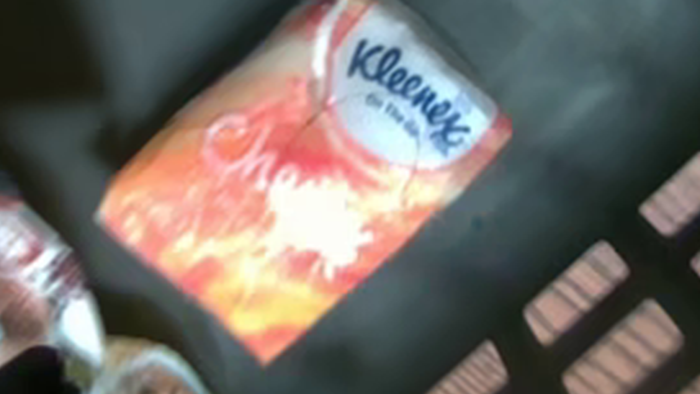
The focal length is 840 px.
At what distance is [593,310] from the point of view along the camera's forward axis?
18.8 cm

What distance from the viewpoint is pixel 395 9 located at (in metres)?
0.168

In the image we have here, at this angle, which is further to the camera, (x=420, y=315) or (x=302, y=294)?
(x=420, y=315)

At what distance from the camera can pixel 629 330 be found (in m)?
0.178

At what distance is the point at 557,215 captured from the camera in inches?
8.22

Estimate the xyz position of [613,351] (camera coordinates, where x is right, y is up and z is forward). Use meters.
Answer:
(0.055, -0.032, 0.178)

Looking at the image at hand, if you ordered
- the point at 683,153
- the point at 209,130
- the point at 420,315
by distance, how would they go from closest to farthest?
the point at 209,130 < the point at 683,153 < the point at 420,315

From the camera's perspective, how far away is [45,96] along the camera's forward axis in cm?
19.1

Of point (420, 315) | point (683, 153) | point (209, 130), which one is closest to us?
point (209, 130)

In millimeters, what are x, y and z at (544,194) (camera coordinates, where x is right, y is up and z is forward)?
(48, 1, 210)

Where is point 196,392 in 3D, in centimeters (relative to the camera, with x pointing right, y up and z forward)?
(-3.9, -4.9, 21.9)

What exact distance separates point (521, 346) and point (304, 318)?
0.051m

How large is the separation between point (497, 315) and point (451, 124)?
0.198ft

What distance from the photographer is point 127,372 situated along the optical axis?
0.204 meters

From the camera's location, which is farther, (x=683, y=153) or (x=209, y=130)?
(x=683, y=153)

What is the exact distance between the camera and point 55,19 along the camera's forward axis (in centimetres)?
18.4

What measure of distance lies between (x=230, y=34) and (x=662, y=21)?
101 millimetres

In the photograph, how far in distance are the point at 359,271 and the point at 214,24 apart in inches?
2.52

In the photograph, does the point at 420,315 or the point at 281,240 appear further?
the point at 420,315

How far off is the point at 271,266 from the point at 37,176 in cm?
6.4

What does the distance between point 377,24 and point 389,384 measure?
3.94 inches

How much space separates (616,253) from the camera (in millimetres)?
192

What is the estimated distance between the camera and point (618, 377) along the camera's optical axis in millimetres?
173
